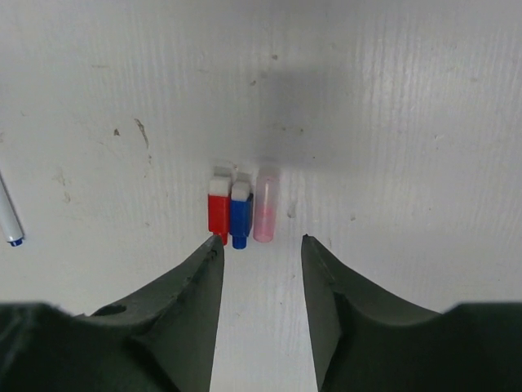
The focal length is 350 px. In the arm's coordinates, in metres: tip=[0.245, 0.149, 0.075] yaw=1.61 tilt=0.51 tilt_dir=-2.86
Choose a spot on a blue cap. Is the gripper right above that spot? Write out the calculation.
Blue cap: at (239, 216)
Where the gripper would land: (278, 192)
Offset right in the image ≈ -0.021 m
Offset up in the image ≈ -0.012 m
Image right, in the arm's axes = (cos(yaw), sin(yaw)) = (cos(1.61), sin(1.61)) = (-0.039, 0.999)
Image up, in the arm's axes = (-sin(yaw), cos(yaw)) = (-0.999, -0.039)
Move = offset right × image right + offset up × image up = -0.021 × (-0.039, 0.999) + (-0.012) × (-0.999, -0.039) = (0.013, -0.021) m
Target = tip + move = (0.245, 0.149) + (0.013, -0.021) = (0.258, 0.128) m
Length of the move = √(0.013² + (-0.021)²) = 0.025 m
Lined up (within 0.02 m)? 0.025 ≥ 0.02, so no
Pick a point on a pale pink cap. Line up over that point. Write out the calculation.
Pale pink cap: at (266, 214)
Where the gripper would land: (278, 192)
Offset right in the image ≈ -0.008 m
Offset up in the image ≈ -0.013 m
Image right, in the arm's axes = (cos(yaw), sin(yaw)) = (cos(1.61), sin(1.61)) = (-0.039, 0.999)
Image up, in the arm's axes = (-sin(yaw), cos(yaw)) = (-0.999, -0.039)
Move = offset right × image right + offset up × image up = -0.008 × (-0.039, 0.999) + (-0.013) × (-0.999, -0.039) = (0.013, -0.007) m
Target = tip + move = (0.245, 0.149) + (0.013, -0.007) = (0.258, 0.142) m
Length of the move = √(0.013² + (-0.007)²) = 0.015 m
Lined up before the move (within 0.02 m)? 0.015 < 0.02, so yes
